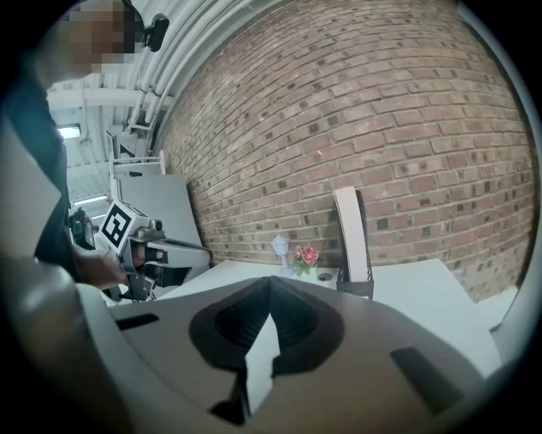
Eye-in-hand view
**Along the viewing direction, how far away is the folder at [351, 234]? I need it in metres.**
Around 0.235 metres.

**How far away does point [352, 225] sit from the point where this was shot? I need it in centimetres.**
That's 22.9 centimetres.

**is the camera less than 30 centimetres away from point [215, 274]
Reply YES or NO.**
NO

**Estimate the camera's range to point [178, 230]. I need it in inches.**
32.7 inches, roughly.

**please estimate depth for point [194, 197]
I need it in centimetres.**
About 99.5 centimetres from the camera.

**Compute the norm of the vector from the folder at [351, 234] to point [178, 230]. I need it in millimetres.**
Estimated: 1044 millimetres.

